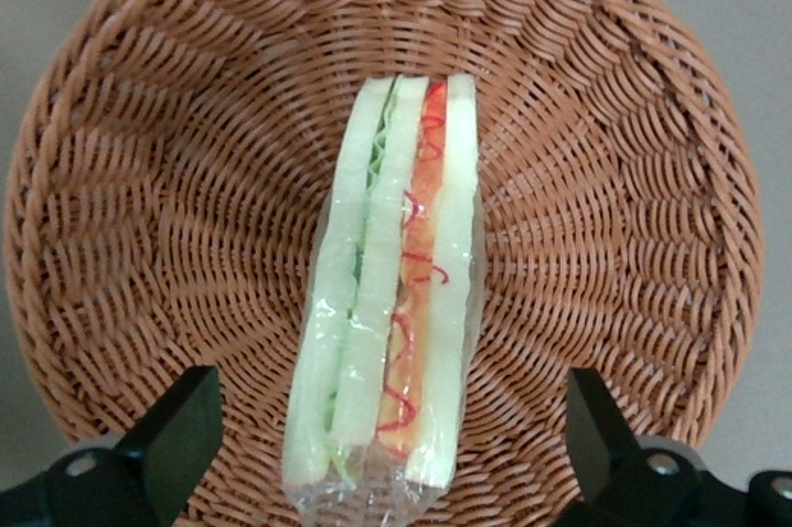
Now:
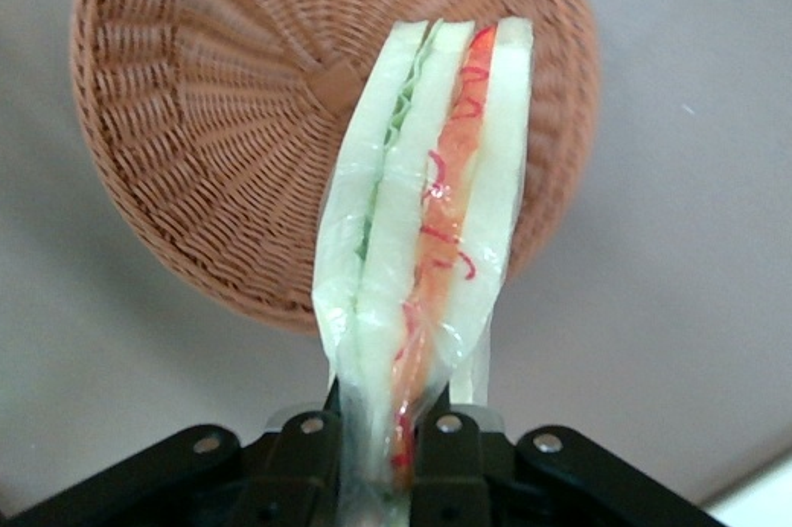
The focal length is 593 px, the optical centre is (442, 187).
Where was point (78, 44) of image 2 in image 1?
[26, 156]
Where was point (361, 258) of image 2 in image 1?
moved
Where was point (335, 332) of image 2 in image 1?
moved
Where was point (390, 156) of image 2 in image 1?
moved
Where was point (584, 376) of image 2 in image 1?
out of view
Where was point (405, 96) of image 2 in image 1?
moved
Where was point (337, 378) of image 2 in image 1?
on the gripper
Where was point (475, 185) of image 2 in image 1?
moved
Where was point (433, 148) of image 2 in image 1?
moved
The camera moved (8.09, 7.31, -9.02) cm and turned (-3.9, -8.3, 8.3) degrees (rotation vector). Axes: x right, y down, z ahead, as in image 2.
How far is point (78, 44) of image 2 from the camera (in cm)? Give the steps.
Same point in image 1: (26, 156)
Lens distortion: small
With the camera's turn undone = (26, 156) rotated by (3.9, 8.3, -8.3) degrees = (139, 169)
Shift in y = 169 - 44 = 125 px
Pixels from centre = 169 - 187 = -18 px
Depth = (focal length × move down - pixels from centre × move ahead) / shift = (593 × 7.31 - (-18) × (-9.02)) / 125 = (4334.83 - 162.36) / 125 = 4172.47 / 125 = 33.4 cm
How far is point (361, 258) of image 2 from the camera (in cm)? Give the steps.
Same point in image 1: it moved, so can't triangulate
Depth by eye ≈ 14.8 cm
